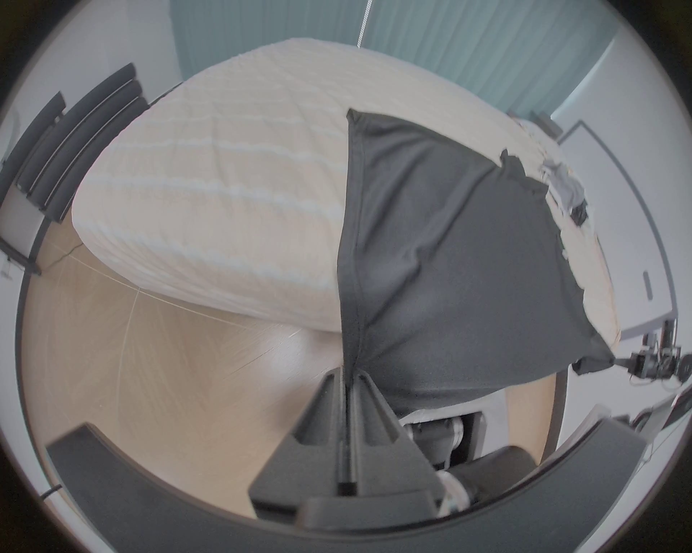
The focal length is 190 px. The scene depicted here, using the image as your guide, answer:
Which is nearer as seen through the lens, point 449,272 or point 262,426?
point 449,272

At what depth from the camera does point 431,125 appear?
31.6cm

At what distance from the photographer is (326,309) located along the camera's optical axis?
205mm

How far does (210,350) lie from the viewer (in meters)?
0.476

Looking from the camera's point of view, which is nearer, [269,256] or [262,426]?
[269,256]

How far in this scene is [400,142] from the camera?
251 mm

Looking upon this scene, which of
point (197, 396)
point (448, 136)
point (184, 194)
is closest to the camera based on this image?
point (184, 194)

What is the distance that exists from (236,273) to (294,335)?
42.1cm

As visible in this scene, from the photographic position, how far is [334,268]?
0.180 meters

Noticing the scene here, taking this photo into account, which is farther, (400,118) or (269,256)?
(400,118)

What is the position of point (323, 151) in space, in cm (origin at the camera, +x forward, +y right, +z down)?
(21.7, -2.9, -16.5)

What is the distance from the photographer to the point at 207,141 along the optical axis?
0.614ft

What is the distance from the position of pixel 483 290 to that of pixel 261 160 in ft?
1.009

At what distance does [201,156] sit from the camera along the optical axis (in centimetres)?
17.8

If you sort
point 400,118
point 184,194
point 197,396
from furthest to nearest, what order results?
point 197,396
point 400,118
point 184,194

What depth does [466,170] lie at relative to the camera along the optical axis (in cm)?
27.3

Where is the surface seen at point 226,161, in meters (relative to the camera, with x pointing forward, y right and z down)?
(0.183, -0.145, -0.142)

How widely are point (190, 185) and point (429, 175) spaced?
313 millimetres

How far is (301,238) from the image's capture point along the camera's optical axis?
176mm

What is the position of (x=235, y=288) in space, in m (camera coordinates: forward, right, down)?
(0.197, -0.126, 0.014)

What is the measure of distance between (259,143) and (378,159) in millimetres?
160

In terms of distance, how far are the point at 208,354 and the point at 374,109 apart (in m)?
0.759

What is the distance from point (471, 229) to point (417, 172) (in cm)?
10.9
